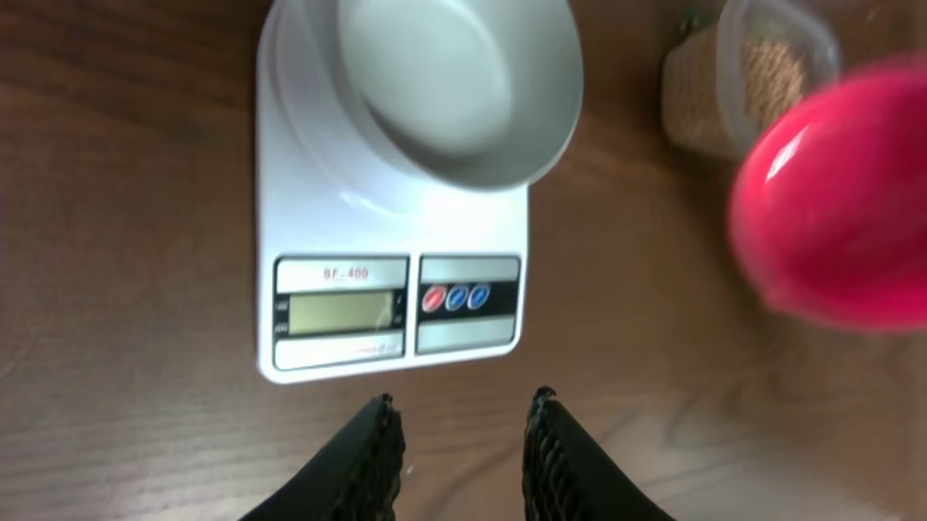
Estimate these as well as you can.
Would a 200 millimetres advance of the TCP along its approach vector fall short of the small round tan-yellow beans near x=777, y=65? yes
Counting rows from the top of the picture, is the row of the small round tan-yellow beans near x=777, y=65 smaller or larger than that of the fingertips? smaller
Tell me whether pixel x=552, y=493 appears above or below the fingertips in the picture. below
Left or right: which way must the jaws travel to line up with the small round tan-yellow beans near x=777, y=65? right
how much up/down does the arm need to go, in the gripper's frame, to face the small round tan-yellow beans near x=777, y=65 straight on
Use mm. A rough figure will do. up by 48 millimetres
